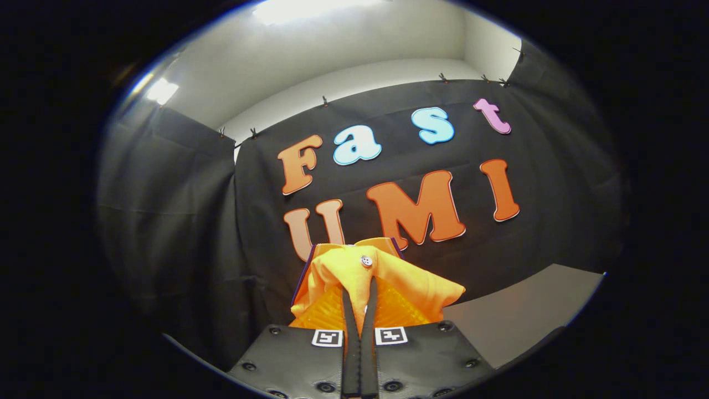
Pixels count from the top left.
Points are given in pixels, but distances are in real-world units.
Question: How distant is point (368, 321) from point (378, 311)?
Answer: ~13mm

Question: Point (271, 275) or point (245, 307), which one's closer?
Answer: point (245, 307)

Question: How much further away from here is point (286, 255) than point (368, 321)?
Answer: ~766mm

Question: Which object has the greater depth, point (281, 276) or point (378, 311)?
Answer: point (281, 276)

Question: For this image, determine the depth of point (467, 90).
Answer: ~813mm

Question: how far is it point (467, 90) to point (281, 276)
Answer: ~1764mm

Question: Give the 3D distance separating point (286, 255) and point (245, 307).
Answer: ~413mm

